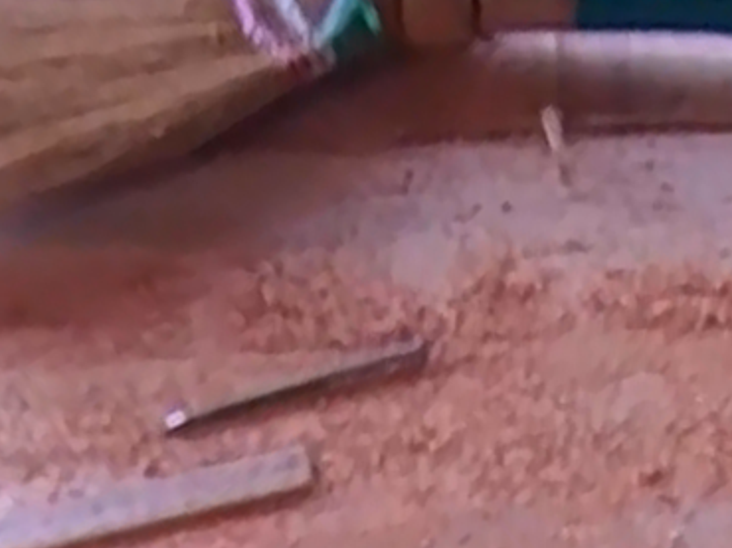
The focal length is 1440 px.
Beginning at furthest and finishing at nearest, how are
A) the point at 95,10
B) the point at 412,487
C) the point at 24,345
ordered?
the point at 95,10
the point at 24,345
the point at 412,487

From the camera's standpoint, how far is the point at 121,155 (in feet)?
1.97

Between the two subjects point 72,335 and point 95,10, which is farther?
point 95,10

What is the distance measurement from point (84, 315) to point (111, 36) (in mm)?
132

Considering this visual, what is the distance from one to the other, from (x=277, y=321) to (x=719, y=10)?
0.24 metres

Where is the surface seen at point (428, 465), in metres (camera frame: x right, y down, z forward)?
(0.023, 0.069, 0.519)

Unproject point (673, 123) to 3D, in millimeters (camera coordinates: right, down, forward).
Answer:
(136, -67, 631)

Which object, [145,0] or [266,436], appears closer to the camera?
[266,436]

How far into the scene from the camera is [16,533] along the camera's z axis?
0.52 m

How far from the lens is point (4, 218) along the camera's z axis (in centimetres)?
58.9

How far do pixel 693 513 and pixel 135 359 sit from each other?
22.3cm

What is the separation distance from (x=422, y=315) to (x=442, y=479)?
75 millimetres

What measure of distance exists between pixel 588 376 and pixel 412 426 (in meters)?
0.07

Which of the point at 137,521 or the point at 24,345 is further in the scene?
the point at 24,345

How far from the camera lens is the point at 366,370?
549mm

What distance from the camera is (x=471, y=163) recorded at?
61.6cm

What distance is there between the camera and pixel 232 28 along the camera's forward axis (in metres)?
0.64

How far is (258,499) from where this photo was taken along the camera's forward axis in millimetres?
520

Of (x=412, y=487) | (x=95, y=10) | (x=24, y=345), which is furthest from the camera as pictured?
(x=95, y=10)

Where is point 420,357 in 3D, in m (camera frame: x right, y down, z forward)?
(0.021, 0.032, 0.551)

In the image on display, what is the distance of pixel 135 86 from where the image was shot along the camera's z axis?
0.61 m

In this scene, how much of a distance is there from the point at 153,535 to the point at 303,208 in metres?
0.16

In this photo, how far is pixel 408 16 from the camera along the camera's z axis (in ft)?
2.10
